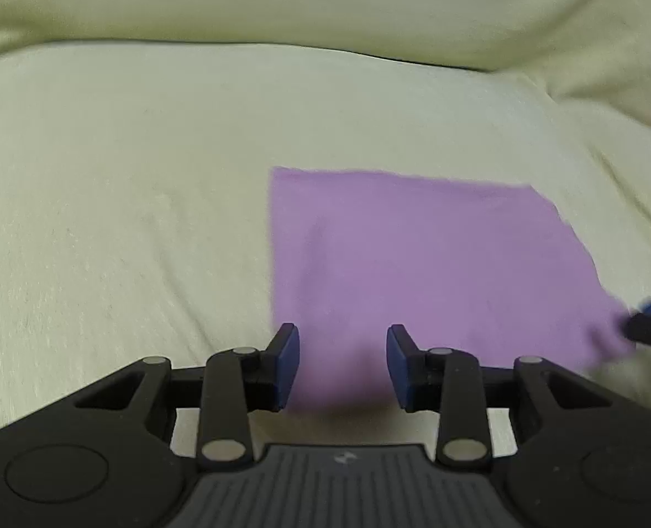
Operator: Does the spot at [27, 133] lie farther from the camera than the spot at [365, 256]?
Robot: Yes
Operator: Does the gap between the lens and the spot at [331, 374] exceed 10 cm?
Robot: Yes
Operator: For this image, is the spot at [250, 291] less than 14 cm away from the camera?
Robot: No
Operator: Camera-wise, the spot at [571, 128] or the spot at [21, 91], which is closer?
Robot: The spot at [21, 91]
